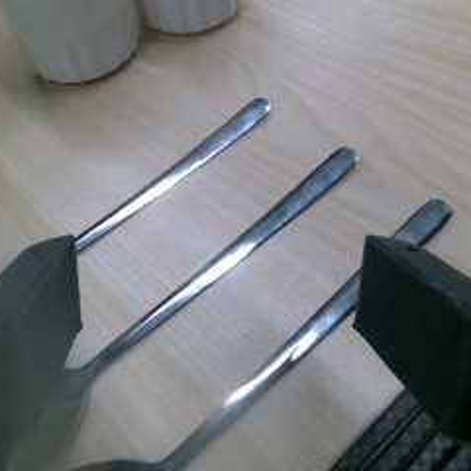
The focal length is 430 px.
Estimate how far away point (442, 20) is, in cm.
20.9
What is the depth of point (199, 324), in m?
0.148
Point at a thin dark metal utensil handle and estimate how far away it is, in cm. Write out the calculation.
Location: (328, 173)
Opposite edges: (91, 375), (353, 153)
Size in the image = √((353 − 91)² + (375 − 153)²) = 343 px
Actual size ≈ 13.2 cm
Depth = focal length × actual size / size in the image = 430 × 13.2 / 343 = 16.5 cm
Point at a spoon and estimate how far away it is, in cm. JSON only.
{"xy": [420, 228], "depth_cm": 15.4}
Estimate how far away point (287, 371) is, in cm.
13.6
